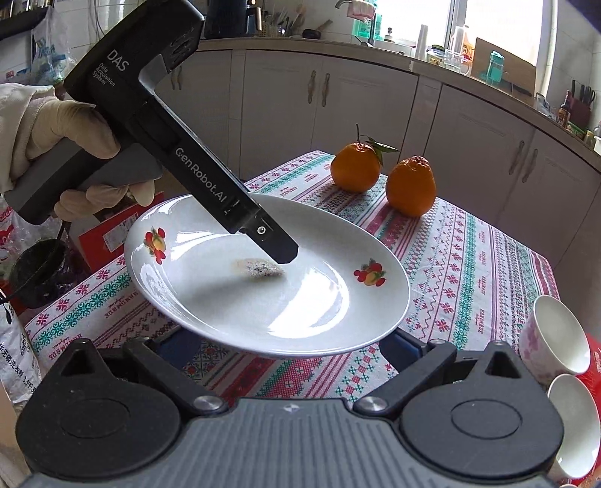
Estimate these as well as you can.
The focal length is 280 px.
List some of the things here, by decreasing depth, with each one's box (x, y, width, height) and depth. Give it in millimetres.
1. glass jar: [426, 45, 19, 22]; 936 mm
2. red cardboard box: [79, 193, 85, 80]; 671 mm
3. orange fruit: [331, 142, 50, 51]; 407 mm
4. orange fruit: [385, 156, 51, 62]; 373 mm

